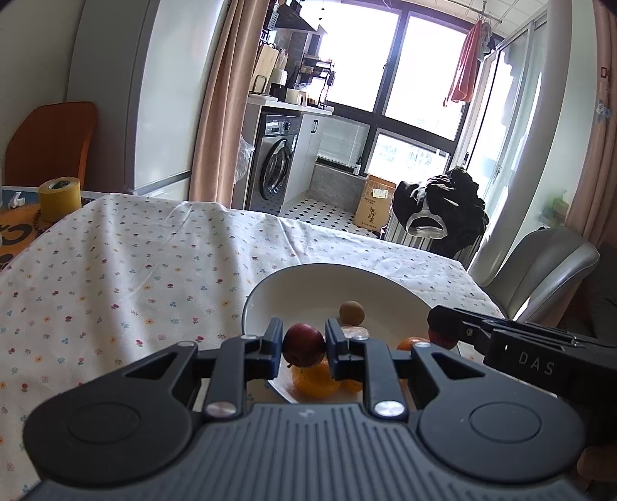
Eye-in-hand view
Q: distance between the spot at pixel (426, 64) and the dark red plum at (304, 343) (feet)? Tell me briefly. Around 9.4 ft, point to point.
Estimate the distance that separates the spot at pixel (383, 337) and the spot at pixel (442, 156). Answer in feet. Tell me briefly. roughly 8.7 ft
Is the spot at pixel (545, 267) or is the spot at pixel (355, 50) the farther one from the camera? Tell me briefly. The spot at pixel (355, 50).
